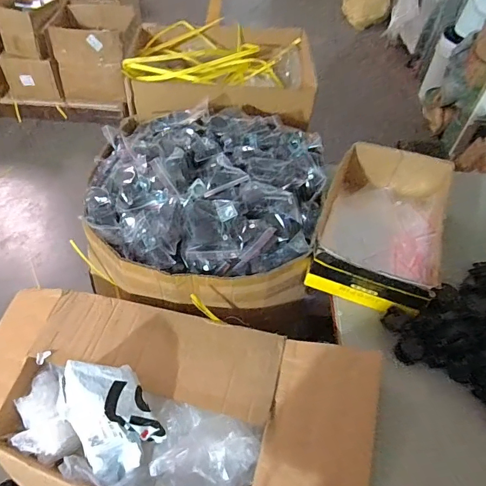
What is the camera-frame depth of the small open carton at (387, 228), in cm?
80.6
